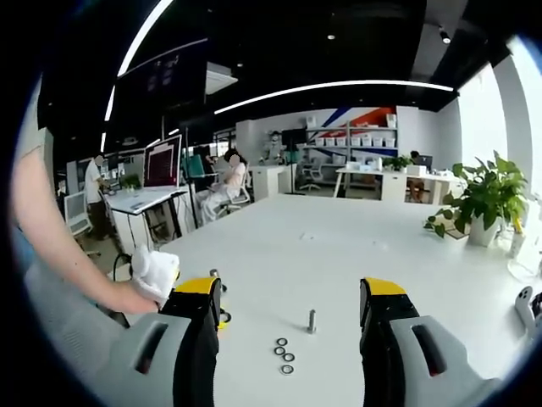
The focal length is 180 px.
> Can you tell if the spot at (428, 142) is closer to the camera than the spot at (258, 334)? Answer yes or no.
no
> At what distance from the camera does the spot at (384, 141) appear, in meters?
It's about 4.28 m away.
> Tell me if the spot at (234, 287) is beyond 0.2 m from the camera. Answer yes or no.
yes
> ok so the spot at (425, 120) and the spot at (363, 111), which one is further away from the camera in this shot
The spot at (363, 111) is more distant.
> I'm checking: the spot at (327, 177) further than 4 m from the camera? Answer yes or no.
yes
